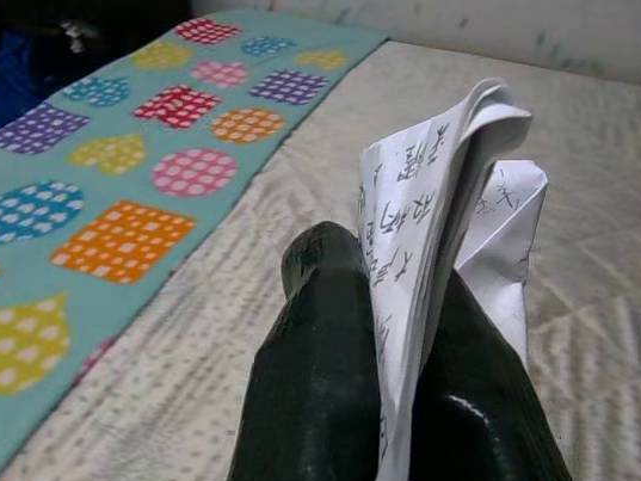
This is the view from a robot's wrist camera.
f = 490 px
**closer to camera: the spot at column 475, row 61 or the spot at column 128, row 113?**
the spot at column 128, row 113

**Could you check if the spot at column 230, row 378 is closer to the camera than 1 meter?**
yes

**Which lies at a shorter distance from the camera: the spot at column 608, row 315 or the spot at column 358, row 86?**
the spot at column 608, row 315

